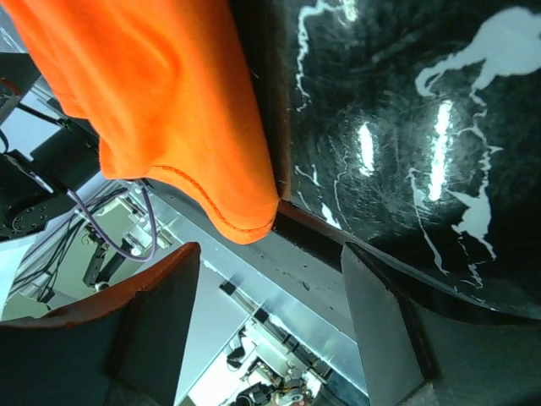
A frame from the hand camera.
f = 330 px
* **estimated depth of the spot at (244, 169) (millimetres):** 113
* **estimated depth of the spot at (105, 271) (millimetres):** 1328
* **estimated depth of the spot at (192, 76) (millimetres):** 85
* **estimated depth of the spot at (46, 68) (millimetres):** 199
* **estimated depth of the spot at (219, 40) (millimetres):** 75
